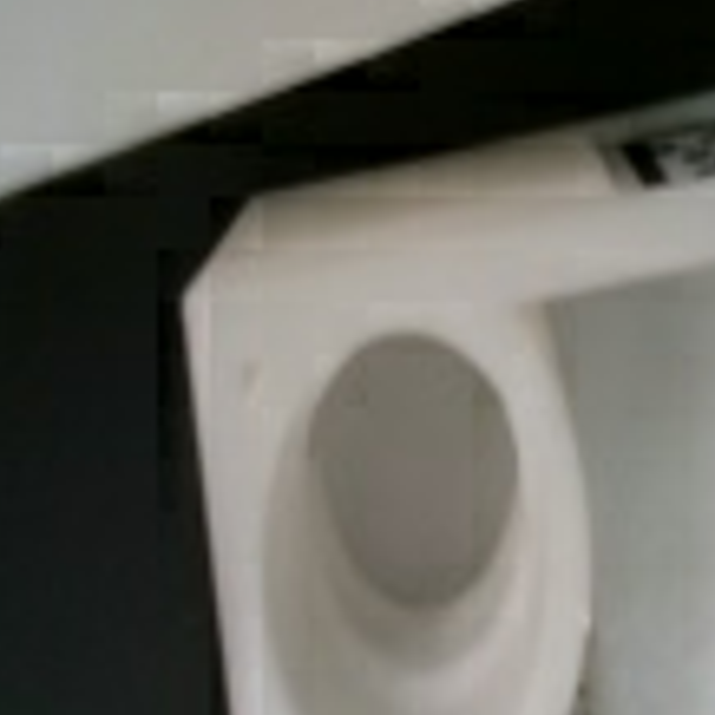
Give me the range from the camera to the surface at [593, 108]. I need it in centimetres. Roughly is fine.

11

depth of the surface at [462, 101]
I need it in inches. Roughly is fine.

5

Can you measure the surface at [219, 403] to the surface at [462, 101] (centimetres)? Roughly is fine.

4

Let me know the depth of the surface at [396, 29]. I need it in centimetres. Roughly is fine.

9

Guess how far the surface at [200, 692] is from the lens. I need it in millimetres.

127

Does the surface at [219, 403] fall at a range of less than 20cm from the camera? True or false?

True

